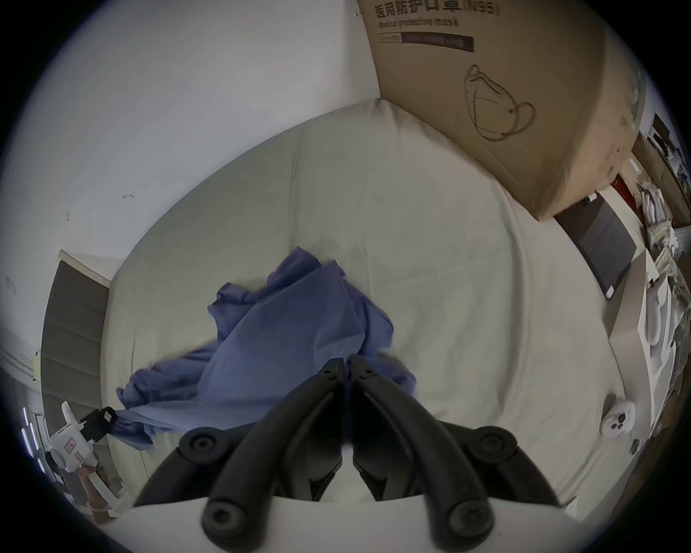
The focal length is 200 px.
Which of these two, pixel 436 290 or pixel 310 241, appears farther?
pixel 310 241

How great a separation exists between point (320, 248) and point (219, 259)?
196mm

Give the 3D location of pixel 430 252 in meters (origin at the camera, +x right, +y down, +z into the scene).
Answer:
(0.101, -0.029, 0.229)

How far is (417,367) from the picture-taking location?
18.2cm

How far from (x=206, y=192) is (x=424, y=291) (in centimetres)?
59.6

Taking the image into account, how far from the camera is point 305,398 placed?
0.230 ft

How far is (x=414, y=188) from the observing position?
0.909ft

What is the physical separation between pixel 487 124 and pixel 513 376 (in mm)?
359

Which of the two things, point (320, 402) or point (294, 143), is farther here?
point (294, 143)

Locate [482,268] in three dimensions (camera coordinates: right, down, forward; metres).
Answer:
(0.160, -0.010, 0.204)

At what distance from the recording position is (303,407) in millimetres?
65

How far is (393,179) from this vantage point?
0.295 meters

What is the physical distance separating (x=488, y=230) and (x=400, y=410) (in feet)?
0.837

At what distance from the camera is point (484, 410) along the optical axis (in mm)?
143

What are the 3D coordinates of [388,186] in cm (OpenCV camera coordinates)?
(6.7, -13.9, 28.9)

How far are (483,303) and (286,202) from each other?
0.330 metres

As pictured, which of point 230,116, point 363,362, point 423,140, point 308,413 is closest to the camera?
point 308,413

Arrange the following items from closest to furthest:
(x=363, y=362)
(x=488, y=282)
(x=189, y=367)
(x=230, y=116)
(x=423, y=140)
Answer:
(x=363, y=362) < (x=488, y=282) < (x=189, y=367) < (x=423, y=140) < (x=230, y=116)

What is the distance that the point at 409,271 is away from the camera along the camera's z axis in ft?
0.740

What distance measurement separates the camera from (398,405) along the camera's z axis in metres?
0.064

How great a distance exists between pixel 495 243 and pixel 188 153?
30.95 inches

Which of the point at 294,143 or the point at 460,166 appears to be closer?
the point at 460,166

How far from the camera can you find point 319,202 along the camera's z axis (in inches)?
12.18
